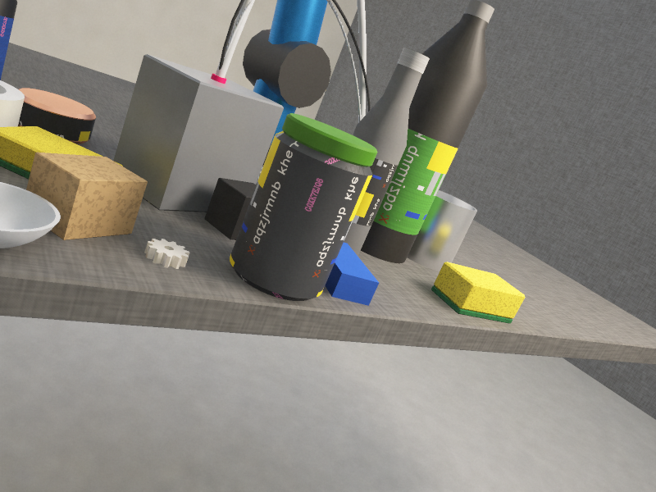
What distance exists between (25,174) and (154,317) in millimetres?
197

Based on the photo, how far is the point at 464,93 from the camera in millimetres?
629

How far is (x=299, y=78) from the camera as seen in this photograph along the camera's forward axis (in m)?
0.911

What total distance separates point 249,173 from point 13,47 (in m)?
0.715

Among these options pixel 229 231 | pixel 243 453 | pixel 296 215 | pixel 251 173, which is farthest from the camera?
pixel 243 453

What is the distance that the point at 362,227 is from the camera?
2.079ft

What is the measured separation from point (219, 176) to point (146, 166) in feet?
0.237

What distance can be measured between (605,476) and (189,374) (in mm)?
1552

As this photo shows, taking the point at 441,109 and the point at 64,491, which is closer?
the point at 441,109

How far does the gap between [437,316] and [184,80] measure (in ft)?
1.094

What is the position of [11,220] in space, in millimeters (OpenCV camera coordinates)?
(-219, -18, 390)

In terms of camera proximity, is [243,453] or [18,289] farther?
[243,453]

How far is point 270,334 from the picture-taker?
456mm

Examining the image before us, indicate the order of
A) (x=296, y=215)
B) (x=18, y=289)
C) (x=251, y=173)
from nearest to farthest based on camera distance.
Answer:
(x=18, y=289), (x=296, y=215), (x=251, y=173)

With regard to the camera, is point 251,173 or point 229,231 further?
point 251,173

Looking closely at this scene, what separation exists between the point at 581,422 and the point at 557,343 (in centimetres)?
202.5

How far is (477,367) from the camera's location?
8.323 feet

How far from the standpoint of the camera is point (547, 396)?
8.348ft

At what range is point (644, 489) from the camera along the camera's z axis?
2081 mm

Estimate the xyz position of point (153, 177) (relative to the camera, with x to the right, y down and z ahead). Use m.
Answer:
(-0.167, -0.066, 0.541)

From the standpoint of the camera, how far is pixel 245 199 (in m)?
0.530

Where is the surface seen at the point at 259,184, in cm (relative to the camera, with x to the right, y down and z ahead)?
(-5.5, -5.0, 45.3)

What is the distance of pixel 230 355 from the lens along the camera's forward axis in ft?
5.976
